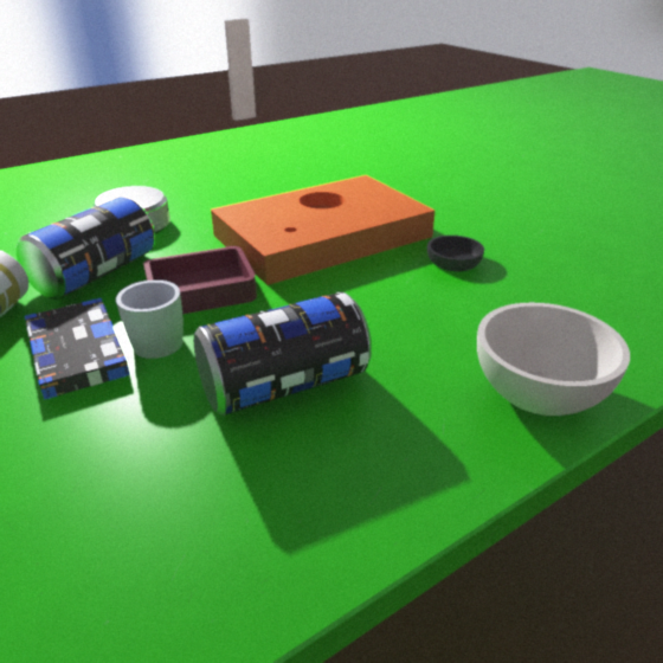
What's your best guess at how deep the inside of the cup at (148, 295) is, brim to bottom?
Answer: 4.2 cm
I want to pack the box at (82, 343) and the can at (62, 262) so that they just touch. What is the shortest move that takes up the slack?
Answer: 2.5 cm
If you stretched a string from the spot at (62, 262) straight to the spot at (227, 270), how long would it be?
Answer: 15.7 cm
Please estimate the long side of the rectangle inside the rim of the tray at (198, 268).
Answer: 8.8 cm
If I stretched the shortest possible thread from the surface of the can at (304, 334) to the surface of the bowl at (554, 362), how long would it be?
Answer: 7.8 cm
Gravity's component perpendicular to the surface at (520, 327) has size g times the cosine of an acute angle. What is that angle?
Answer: 73 deg
